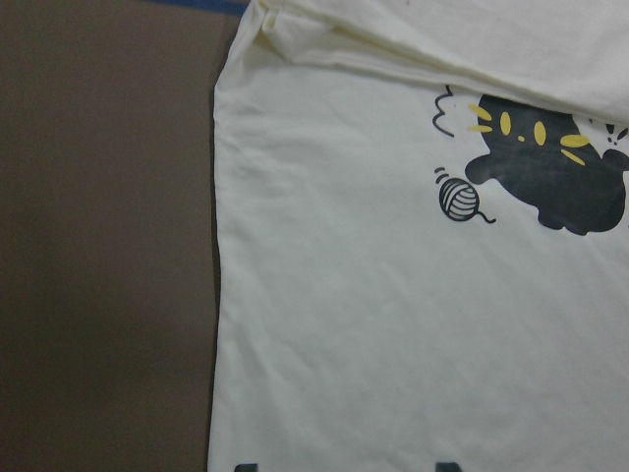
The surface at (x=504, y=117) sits 0.33 metres from the camera.
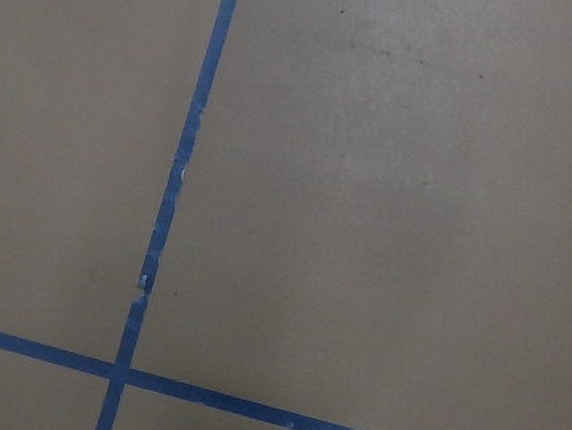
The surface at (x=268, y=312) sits 0.38 metres from the camera.
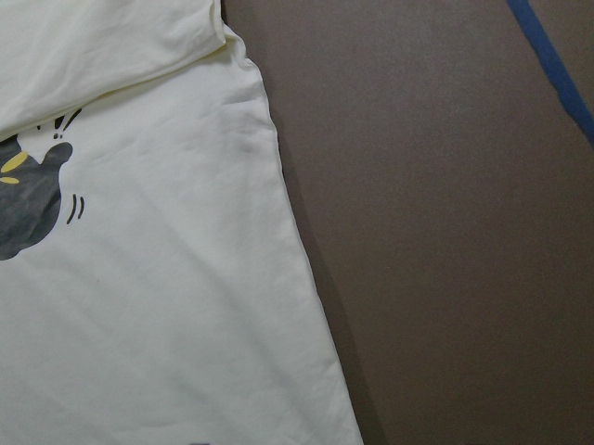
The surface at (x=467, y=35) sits 0.25 metres from the camera.
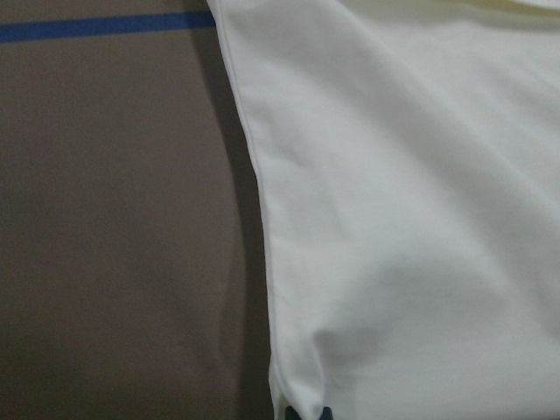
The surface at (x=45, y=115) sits 0.19 metres from the camera.
